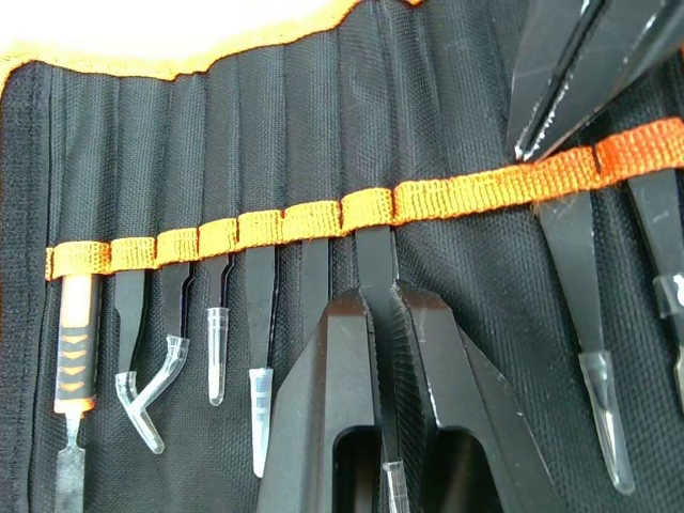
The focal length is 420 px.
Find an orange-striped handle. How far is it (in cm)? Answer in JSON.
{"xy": [79, 310], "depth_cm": 12.6}
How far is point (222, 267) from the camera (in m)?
0.116
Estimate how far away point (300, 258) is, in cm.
10.9
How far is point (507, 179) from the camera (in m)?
0.093
